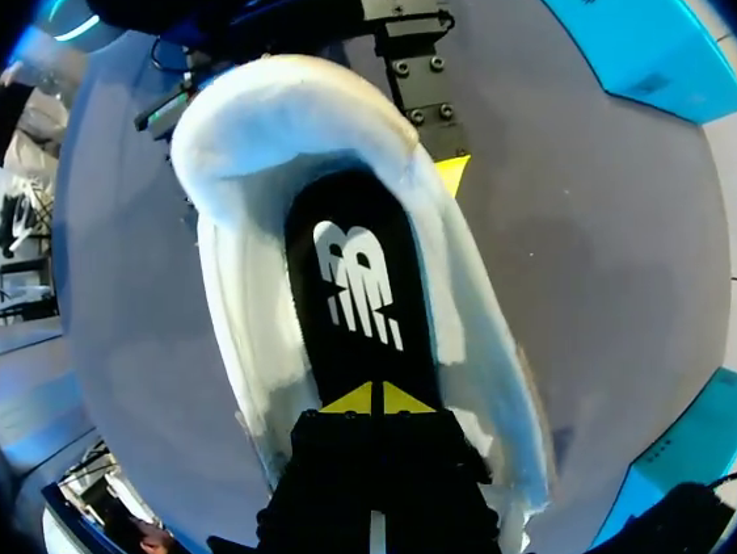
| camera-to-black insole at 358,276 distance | 11.5 centimeters |
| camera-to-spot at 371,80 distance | 14.8 centimeters |
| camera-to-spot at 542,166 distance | 14.5 centimeters |
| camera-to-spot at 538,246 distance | 14.9 centimeters |
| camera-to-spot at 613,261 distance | 14.6 centimeters |
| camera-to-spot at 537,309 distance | 15.1 centimeters |
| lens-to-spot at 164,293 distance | 16.2 centimeters |
